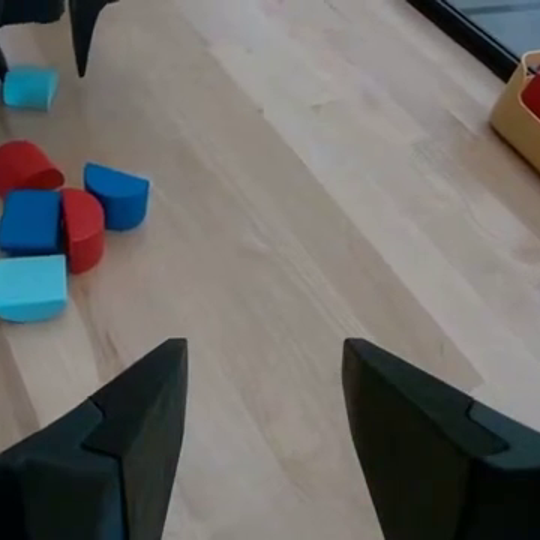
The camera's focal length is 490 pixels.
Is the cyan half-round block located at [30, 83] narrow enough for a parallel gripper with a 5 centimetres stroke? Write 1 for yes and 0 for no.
1
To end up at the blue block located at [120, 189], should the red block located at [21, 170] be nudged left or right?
Right.
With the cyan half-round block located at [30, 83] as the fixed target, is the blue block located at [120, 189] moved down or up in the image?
Up.
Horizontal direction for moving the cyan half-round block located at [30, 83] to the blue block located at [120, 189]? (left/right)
Right.
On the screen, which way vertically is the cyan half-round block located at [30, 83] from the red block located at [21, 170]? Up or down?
Up.
